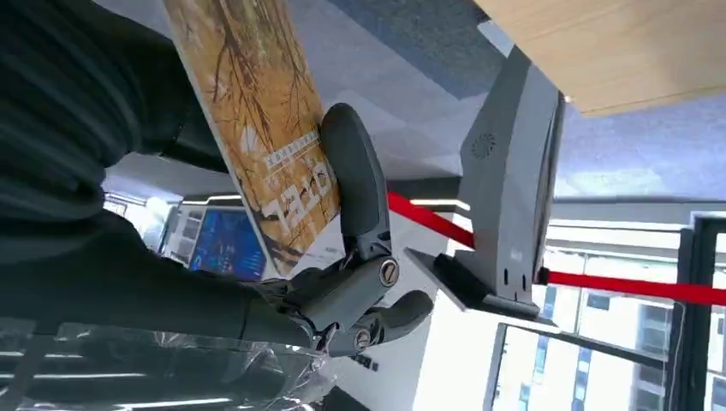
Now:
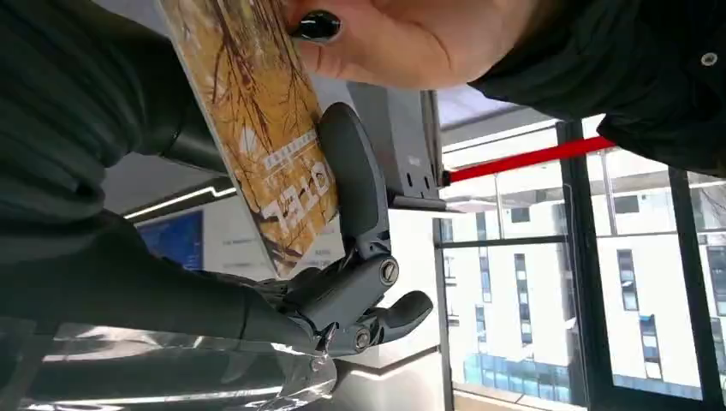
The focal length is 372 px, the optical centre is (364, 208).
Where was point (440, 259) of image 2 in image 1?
[502, 334]
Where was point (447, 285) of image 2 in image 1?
[502, 365]
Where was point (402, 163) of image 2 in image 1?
[503, 256]
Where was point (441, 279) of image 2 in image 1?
[497, 356]
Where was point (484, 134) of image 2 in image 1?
[590, 219]
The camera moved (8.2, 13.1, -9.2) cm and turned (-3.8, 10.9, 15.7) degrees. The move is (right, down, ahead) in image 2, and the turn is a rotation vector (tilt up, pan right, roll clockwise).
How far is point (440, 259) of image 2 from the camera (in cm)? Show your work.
Same point in image 1: (502, 334)
Lens distortion: small
Without the rotation = (502, 334) rotated by (3.8, -10.9, -15.7) degrees = (448, 272)
Disparity in y = 272 − 259 = 13 px
Pixels from centre = 272 − 208 = 64 px
Depth = (focal length × move down − pixels from centre × move ahead) ÷ disparity = (372 × 13.1 − 64 × (-9.2)) ÷ 13 = (4873.2 − (-588.8)) ÷ 13 = 5462 ÷ 13 = 420.2 cm
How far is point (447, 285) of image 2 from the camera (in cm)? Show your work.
Same point in image 1: (502, 365)
Lens distortion: small
Without the rotation = (502, 365) rotated by (3.8, -10.9, -15.7) degrees = (455, 299)
Disparity in y = 299 − 285 = 14 px
Pixels from centre = 299 − 208 = 91 px
Depth = (focal length × move down − pixels from centre × move ahead) ÷ disparity = (372 × 13.1 − 91 × (-9.2)) ÷ 14 = (4873.2 − (-837.2)) ÷ 14 = 5710.4 ÷ 14 = 407.9 cm
